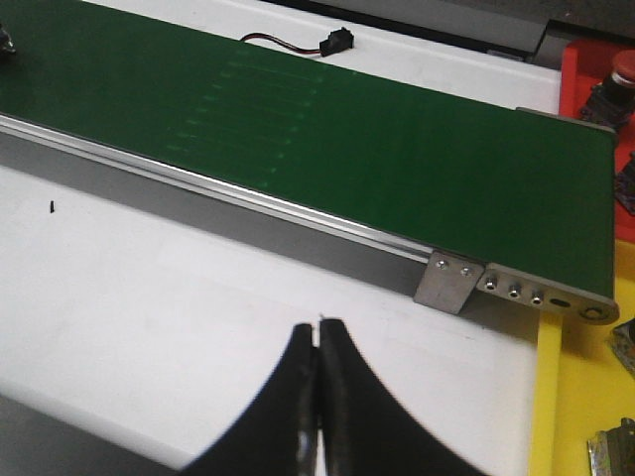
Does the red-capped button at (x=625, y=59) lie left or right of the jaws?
right
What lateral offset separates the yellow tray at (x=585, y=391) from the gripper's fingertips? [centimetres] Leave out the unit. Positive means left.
-17.7
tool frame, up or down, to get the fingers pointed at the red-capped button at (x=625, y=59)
up
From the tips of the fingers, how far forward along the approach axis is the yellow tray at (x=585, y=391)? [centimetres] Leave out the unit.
17.4
